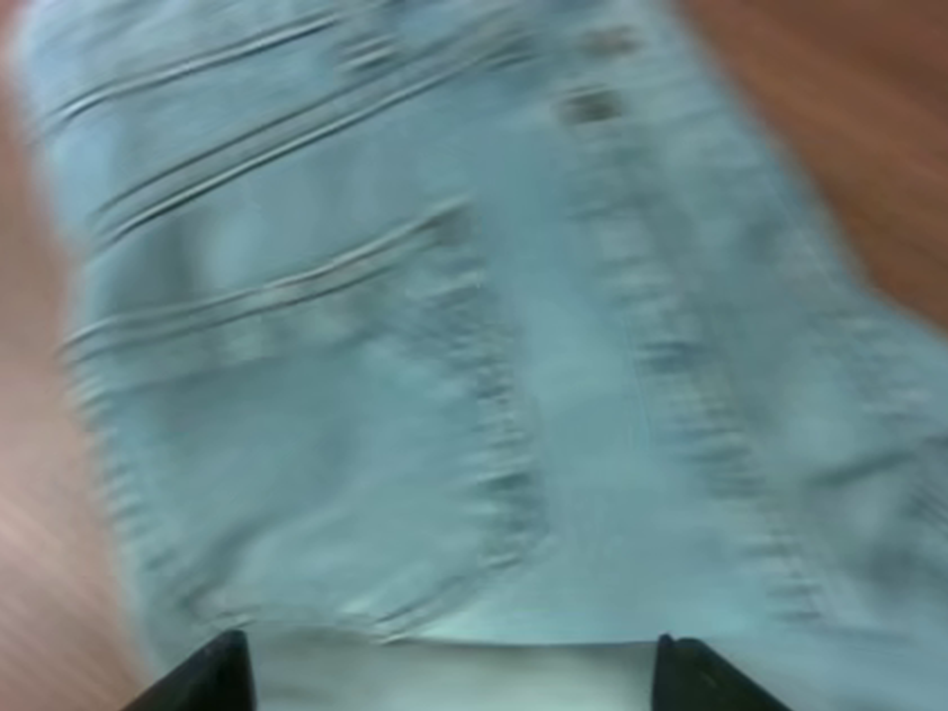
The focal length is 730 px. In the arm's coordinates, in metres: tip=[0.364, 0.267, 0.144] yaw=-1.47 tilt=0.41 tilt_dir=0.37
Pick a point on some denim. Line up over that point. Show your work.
Denim: pixel (525, 417)
Going straight down, the gripper lands at: (523, 489)
Gap right in the image ≈ 0.002 m
Gap up in the image ≈ 0.025 m
Image right, in the arm's axes = (cos(yaw), sin(yaw)) = (cos(-1.47), sin(-1.47)) = (0.101, -0.995)
Image up, in the arm's axes = (-sin(yaw), cos(yaw)) = (0.995, 0.101)
Move = gap right · image right + gap up · image up = 0.002 · (0.101, -0.995) + 0.025 · (0.995, 0.101) = (0.025, 0.001) m
Goal = tip + move = (0.364, 0.267) + (0.025, 0.001) = (0.389, 0.268) m
Distance to move = √(0.025² + 0.001²) = 0.025 m
Lined up already (within 0.02 m)? 0.025 ≥ 0.02, so no
